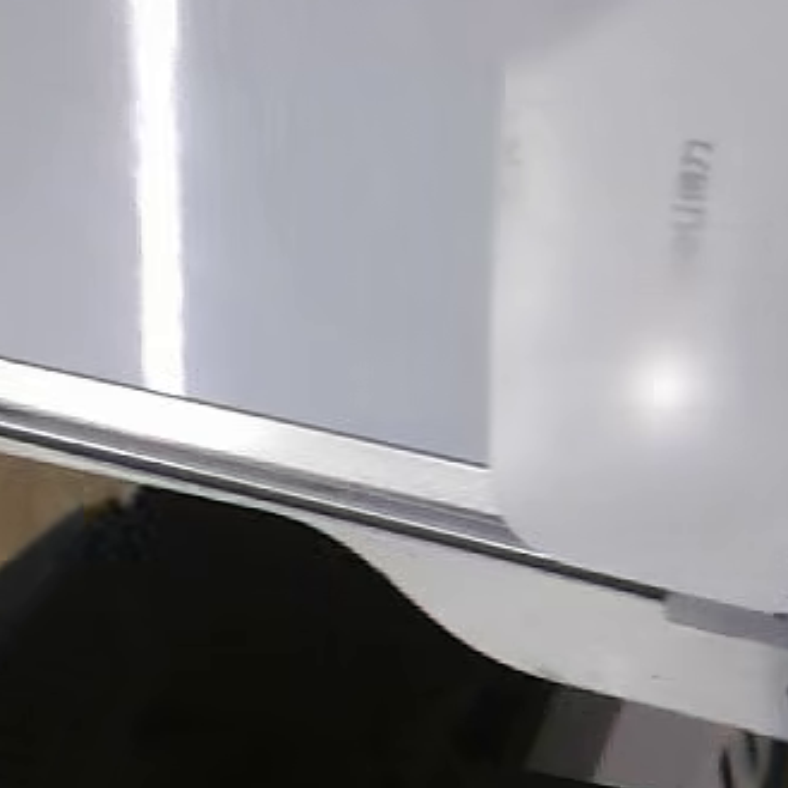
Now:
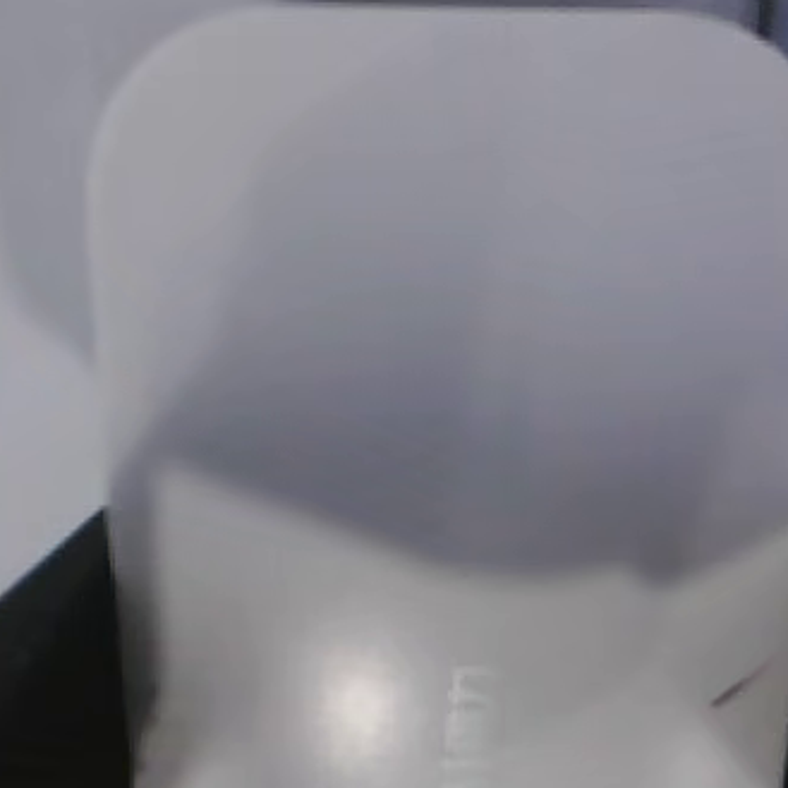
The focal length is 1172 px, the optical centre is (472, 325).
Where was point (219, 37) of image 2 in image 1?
out of view
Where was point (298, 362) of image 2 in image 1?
out of view
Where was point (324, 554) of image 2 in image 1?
[612, 57]
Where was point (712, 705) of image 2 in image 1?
out of view
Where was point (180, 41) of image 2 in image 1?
out of view
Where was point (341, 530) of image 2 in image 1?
[624, 42]
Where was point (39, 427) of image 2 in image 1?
[469, 46]
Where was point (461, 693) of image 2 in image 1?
[680, 163]
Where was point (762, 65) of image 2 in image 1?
out of view
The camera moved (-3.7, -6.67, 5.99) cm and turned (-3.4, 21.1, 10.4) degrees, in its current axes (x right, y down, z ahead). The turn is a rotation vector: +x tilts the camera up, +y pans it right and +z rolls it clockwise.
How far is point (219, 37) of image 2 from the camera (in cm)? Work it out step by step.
In image 1: out of view, so can't triangulate
Estimated depth ≈ 9.6 cm
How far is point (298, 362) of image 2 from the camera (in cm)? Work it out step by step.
In image 1: out of view, so can't triangulate
Estimated depth ≈ 10.0 cm
